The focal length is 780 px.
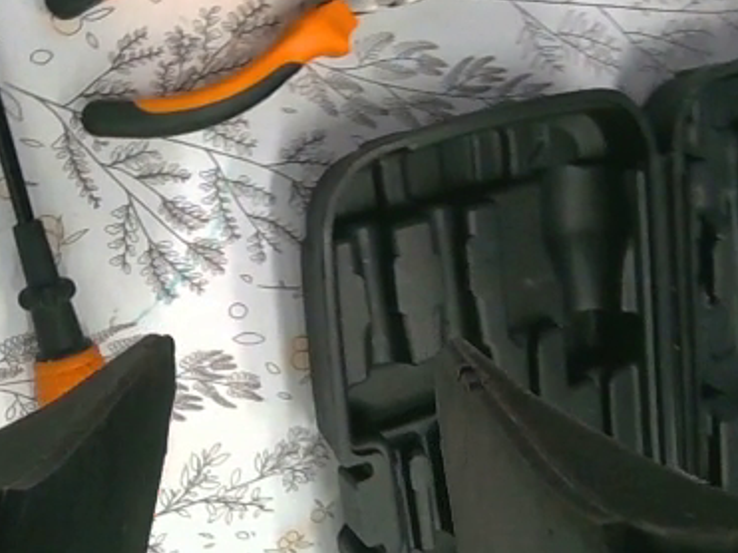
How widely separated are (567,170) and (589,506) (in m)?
0.251

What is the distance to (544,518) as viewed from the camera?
0.082m

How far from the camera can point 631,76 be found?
1.074 ft

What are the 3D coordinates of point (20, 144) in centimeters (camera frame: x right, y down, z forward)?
(-10.7, -4.1, 22.9)

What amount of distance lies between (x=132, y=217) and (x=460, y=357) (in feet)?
0.491

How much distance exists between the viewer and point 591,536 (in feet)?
0.224

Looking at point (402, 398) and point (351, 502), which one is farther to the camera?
point (402, 398)

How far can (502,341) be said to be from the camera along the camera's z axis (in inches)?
11.50

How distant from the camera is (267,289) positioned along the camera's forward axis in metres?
0.274

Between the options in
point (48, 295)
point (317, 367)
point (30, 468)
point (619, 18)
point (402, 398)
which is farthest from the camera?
point (619, 18)

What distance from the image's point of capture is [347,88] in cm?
27.3

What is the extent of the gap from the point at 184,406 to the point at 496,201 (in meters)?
0.134

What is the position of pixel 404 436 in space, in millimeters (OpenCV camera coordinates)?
(13, 59, 290)

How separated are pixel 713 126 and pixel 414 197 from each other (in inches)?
6.02

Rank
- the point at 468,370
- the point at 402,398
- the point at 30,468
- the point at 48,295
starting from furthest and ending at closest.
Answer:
the point at 402,398, the point at 48,295, the point at 468,370, the point at 30,468

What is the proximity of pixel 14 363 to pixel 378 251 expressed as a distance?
0.124m

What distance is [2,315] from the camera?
0.775 feet

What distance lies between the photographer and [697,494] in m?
0.078

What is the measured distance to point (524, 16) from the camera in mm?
299

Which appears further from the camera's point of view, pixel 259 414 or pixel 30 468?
pixel 259 414

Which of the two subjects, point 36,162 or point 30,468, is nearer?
point 30,468

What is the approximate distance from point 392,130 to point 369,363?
85mm

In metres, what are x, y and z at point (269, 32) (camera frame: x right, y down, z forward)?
(-0.034, -0.082, 0.257)
